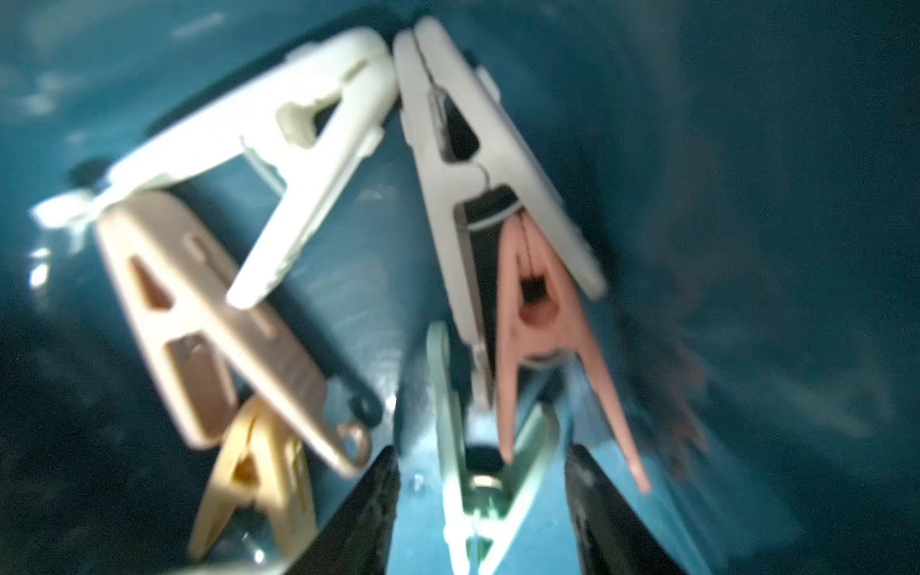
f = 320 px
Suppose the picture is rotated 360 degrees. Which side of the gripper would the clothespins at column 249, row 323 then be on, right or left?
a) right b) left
b
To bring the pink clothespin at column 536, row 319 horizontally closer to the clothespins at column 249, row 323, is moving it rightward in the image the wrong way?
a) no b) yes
b
